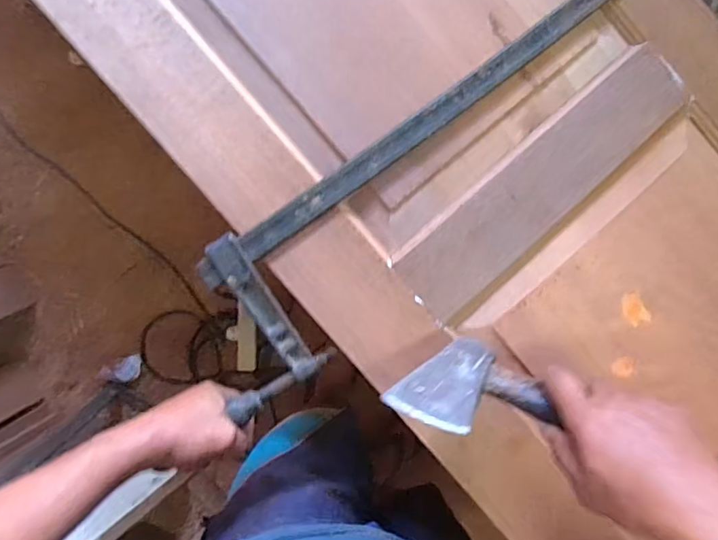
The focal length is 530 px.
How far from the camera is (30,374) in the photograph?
134.8cm

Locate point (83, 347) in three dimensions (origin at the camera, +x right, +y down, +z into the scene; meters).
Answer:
(-0.644, 0.184, 1.357)

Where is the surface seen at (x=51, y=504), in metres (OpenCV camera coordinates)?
(-0.218, 0.170, 0.413)

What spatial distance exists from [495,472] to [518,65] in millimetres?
451

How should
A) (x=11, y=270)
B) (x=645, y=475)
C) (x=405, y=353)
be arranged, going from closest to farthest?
(x=645, y=475), (x=405, y=353), (x=11, y=270)

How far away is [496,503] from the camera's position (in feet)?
1.78

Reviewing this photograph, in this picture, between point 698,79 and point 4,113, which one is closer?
point 698,79

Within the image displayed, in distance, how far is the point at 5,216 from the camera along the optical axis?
132.0 cm

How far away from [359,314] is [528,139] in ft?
0.92

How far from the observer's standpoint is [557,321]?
1.881ft

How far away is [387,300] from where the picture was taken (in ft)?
1.85

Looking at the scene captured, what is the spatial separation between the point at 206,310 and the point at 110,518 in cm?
47.3

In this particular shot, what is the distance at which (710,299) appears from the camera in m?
0.57

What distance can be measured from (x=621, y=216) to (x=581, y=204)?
0.05 metres

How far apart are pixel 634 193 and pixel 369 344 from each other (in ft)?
1.14

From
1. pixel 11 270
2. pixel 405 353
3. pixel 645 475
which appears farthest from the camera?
pixel 11 270

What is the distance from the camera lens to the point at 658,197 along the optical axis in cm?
57.5

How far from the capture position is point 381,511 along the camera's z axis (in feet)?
2.49

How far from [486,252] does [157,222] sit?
1.04 metres

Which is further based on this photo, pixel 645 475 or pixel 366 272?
pixel 366 272

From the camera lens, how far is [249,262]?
551 millimetres

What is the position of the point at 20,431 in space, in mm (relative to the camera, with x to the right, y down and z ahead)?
(-747, 362, 1294)
